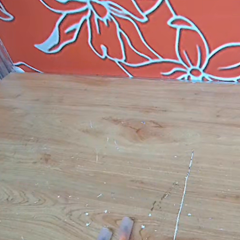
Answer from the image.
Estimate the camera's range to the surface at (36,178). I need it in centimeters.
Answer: 55.7
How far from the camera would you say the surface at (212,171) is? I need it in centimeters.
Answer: 44.8
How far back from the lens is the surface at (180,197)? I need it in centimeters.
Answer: 43.2
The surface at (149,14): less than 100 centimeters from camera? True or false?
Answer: true
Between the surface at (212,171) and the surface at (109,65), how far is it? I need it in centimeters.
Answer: 40.5
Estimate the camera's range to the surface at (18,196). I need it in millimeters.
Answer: 535
